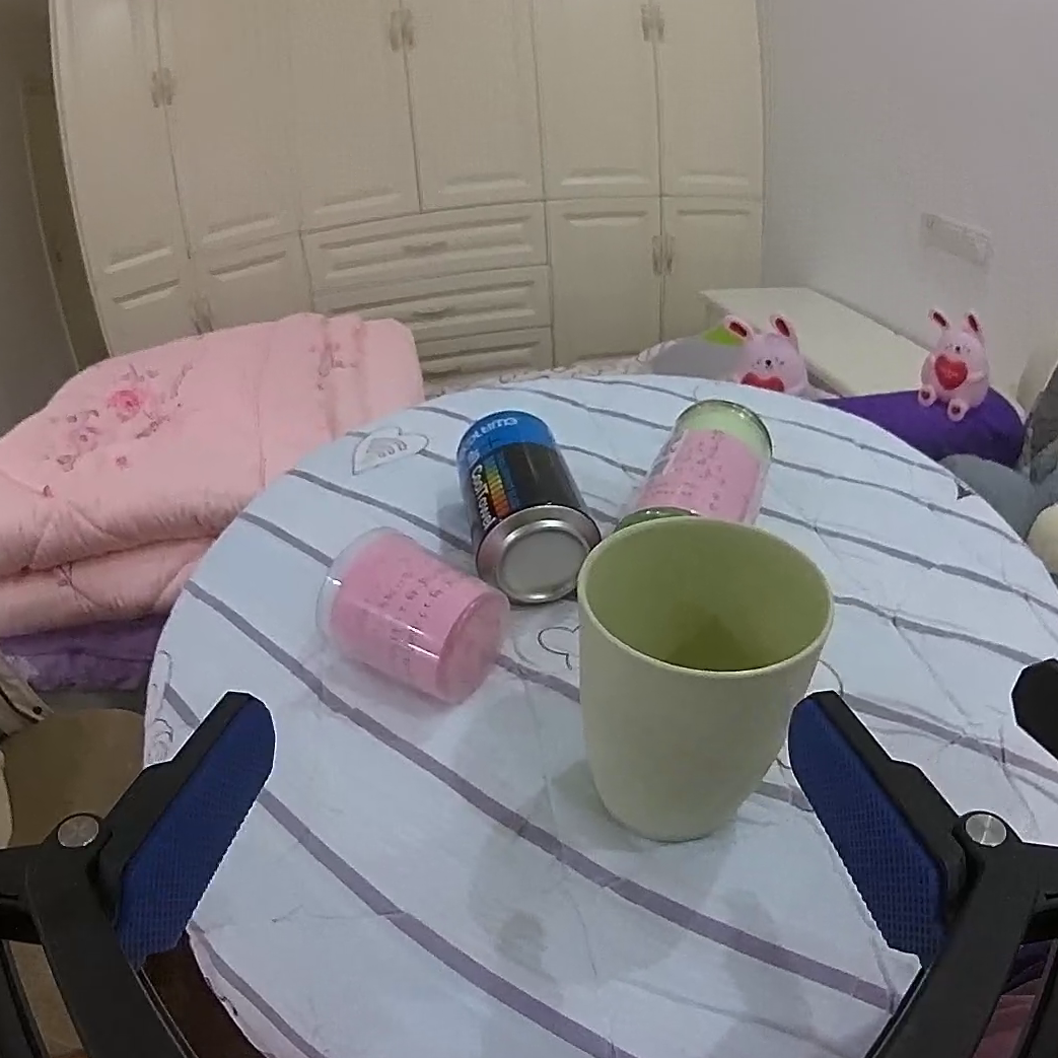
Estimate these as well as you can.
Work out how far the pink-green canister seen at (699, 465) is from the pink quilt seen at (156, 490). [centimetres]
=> 78.3 cm.
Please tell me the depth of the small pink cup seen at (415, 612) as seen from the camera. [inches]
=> 10.2 in.
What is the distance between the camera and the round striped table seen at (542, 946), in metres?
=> 0.177 m.
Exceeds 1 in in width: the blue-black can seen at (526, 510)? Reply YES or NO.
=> YES.
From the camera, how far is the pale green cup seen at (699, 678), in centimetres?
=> 15.3 cm.
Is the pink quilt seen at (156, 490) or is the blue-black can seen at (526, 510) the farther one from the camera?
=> The pink quilt.
